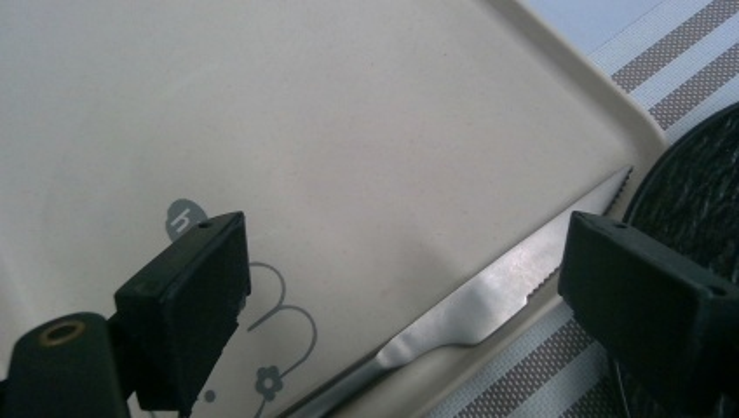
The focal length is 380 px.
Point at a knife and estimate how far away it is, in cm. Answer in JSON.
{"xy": [488, 300], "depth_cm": 15.1}
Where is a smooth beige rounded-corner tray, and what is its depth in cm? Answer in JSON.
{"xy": [398, 126], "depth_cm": 17.6}
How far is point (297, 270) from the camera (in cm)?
16.1
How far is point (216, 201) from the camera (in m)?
0.172
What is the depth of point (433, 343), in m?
0.148
